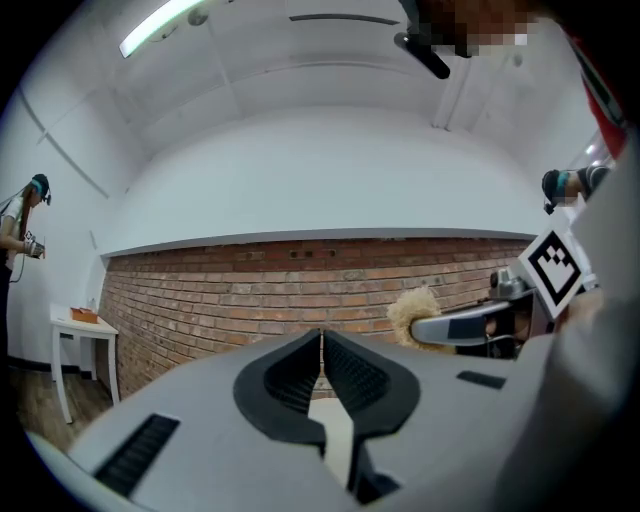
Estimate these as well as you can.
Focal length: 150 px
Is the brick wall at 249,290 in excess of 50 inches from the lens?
No.

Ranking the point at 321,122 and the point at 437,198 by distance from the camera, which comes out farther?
The point at 321,122.

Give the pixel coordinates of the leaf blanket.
I can't spot any leaf blanket.

